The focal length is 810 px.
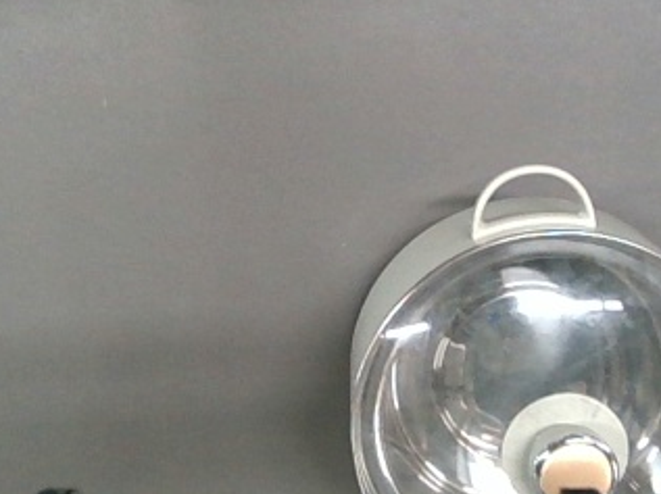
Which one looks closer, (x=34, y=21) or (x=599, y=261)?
(x=599, y=261)

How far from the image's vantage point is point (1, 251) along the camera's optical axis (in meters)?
0.610

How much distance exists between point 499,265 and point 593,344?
0.106m

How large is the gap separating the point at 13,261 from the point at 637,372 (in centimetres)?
45.9

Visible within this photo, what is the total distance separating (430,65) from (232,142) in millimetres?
152

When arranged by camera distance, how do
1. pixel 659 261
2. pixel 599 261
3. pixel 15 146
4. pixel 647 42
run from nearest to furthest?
pixel 659 261
pixel 599 261
pixel 647 42
pixel 15 146

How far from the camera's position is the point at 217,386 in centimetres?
62.0

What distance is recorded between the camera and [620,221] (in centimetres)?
54.9

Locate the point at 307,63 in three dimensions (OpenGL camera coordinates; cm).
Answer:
(-1.6, 13.1, -57.2)

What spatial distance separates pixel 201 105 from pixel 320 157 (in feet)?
0.305

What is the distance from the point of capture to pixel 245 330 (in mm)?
610

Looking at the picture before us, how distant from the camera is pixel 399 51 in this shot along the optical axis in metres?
0.567

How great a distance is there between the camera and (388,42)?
56.6cm

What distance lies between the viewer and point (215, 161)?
588 mm

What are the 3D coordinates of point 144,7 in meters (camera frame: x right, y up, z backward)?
(-0.131, 0.170, -0.571)

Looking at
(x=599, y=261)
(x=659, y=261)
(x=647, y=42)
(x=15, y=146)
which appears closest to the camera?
(x=659, y=261)

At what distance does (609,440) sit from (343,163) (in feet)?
0.873

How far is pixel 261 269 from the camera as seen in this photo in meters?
0.601

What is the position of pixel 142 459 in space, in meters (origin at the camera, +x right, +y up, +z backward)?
(-0.145, -0.165, -0.634)

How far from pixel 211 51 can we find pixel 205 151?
0.071 metres

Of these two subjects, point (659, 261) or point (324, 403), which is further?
point (324, 403)

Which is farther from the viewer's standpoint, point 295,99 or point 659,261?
point 295,99

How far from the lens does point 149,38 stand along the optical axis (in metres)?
0.575
